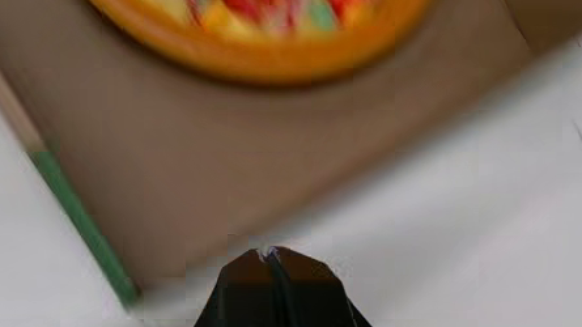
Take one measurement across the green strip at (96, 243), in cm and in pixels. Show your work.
Real size ≈ 5.7 cm
Edges: (39, 152), (134, 302)
Size in pixels = √((134 - 39)² + (302 - 152)²) = 178 px
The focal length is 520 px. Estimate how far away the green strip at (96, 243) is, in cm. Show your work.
Distance from the camera = focal length × real size / size in pixels = 520 × 5.7 / 178 = 16.7 cm
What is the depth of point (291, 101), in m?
0.21
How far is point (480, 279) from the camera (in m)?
0.20
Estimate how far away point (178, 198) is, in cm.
19.1
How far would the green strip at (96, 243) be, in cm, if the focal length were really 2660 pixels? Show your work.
Distance from the camera = focal length × real size / size in pixels = 2660 × 5.7 / 178 = 85.2 cm
